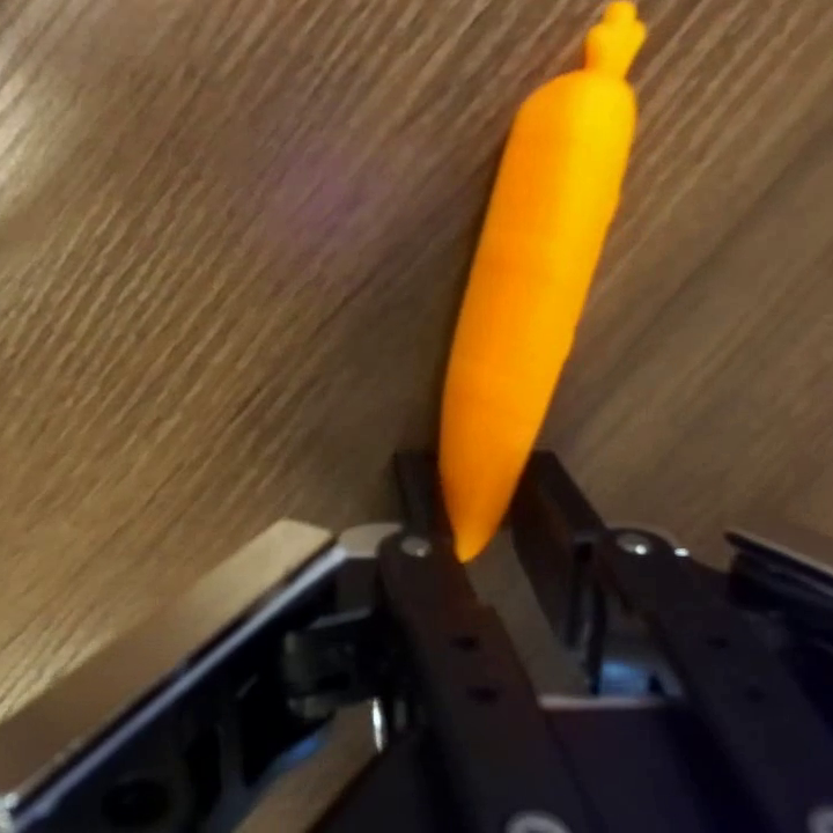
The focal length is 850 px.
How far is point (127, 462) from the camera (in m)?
0.18
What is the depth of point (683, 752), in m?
0.09
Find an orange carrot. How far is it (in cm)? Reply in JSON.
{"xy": [526, 267], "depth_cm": 15.1}
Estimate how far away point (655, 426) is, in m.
0.19
